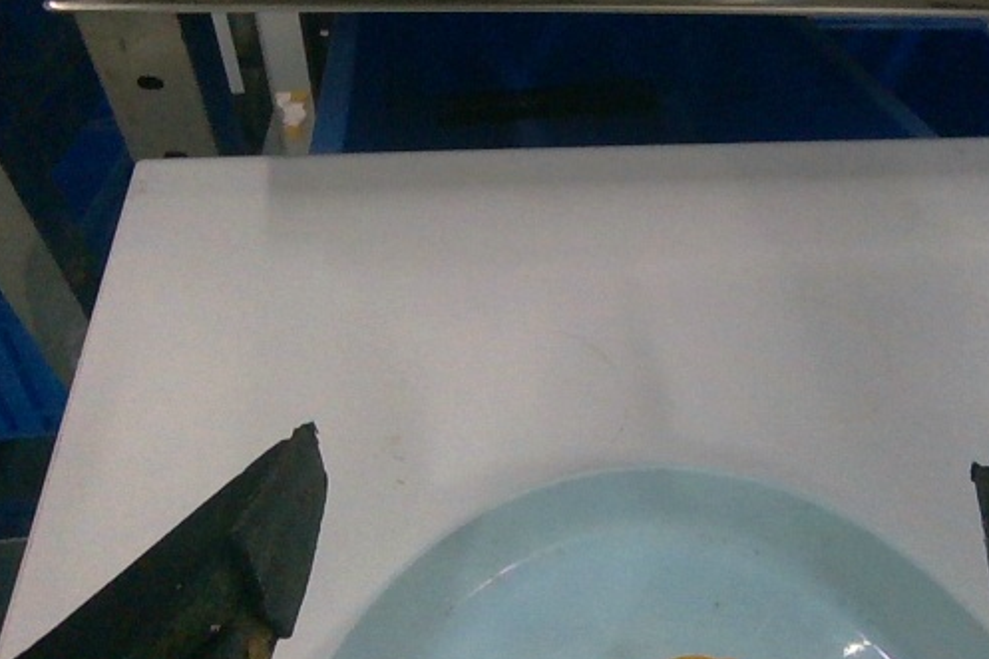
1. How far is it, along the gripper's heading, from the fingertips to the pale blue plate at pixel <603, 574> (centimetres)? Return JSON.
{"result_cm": 6.6}
